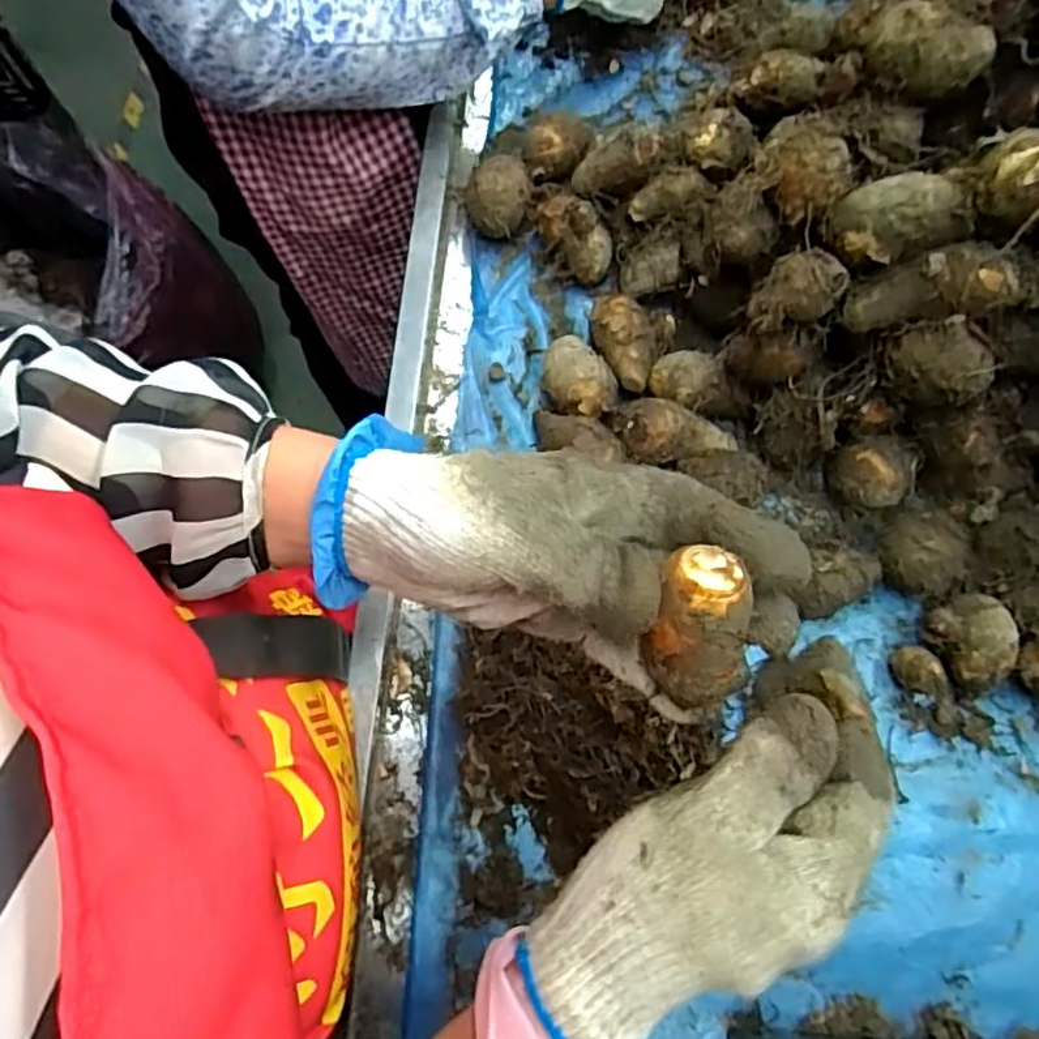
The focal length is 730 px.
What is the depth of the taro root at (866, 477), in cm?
44.3
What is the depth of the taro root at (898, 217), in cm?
37.4
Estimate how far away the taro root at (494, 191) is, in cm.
51.7
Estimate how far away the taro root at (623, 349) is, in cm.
48.1
